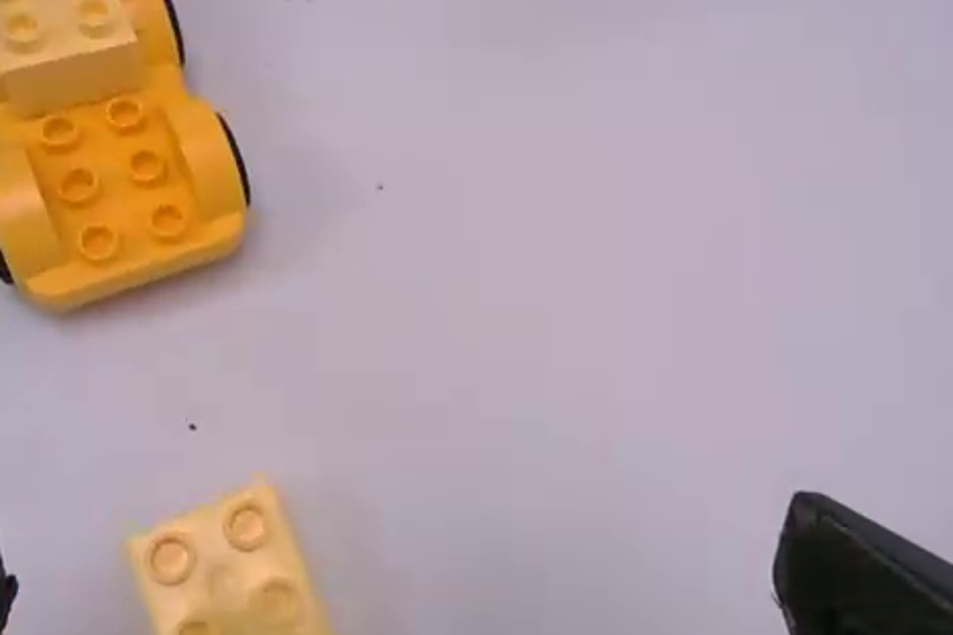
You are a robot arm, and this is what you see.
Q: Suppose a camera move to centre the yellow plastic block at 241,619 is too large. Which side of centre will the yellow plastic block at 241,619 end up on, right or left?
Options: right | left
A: right
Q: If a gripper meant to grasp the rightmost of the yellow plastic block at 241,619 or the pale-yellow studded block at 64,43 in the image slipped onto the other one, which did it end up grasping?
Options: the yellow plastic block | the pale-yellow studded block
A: the pale-yellow studded block
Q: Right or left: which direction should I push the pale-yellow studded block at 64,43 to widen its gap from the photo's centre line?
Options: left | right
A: left
